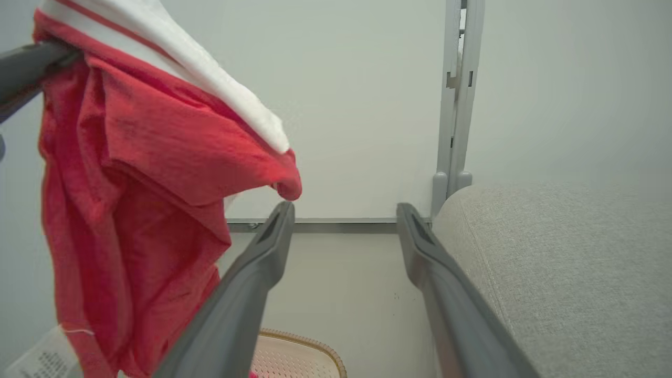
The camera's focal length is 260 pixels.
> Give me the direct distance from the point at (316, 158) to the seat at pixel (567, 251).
About 61.4 cm apart.
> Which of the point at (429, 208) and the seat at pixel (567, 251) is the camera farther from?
The point at (429, 208) is farther.
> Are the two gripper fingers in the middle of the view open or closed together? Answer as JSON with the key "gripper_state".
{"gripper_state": "open"}
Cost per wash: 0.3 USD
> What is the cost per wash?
0.3 USD
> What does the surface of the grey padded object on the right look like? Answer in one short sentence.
It has a finely woven, speckled grey fabric surface.
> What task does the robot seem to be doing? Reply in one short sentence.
It seems to be handling laundry, with a garment held up near a basket.
